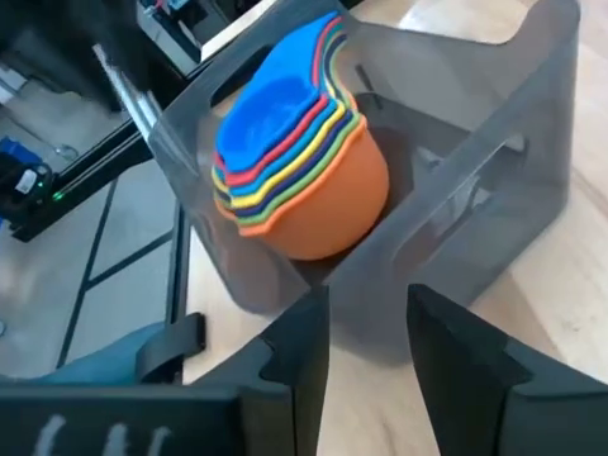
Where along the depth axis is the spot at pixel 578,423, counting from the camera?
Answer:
About 0.041 metres.
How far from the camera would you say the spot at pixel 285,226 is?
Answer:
About 0.177 metres.
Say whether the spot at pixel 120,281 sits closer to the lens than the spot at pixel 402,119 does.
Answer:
No.
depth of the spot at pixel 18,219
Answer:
About 0.490 metres.
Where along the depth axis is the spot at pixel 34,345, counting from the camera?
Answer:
About 2.123 metres.
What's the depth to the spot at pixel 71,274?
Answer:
About 2.348 metres.
